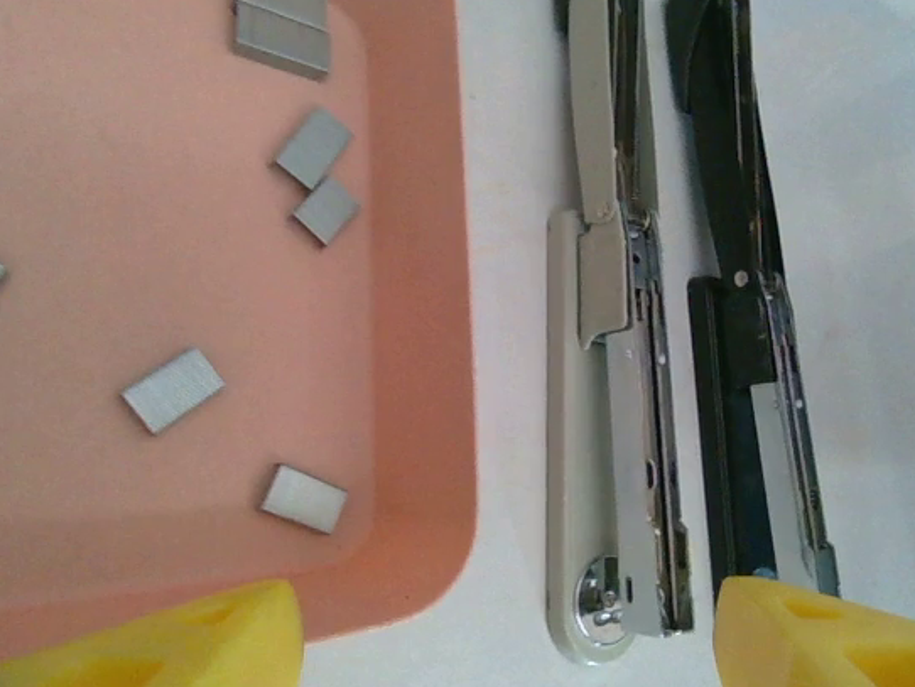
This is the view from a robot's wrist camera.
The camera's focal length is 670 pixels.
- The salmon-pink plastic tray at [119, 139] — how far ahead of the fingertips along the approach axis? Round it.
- Approx. 10 centimeters.
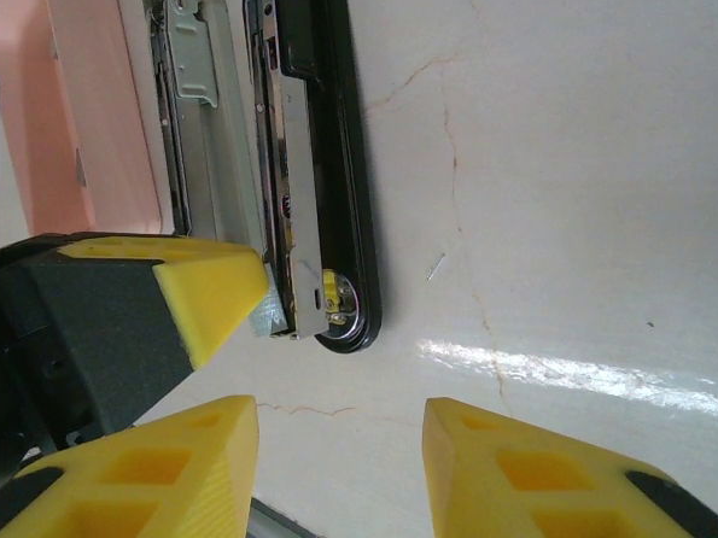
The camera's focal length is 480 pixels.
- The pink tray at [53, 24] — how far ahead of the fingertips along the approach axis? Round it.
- Approx. 21 centimeters.
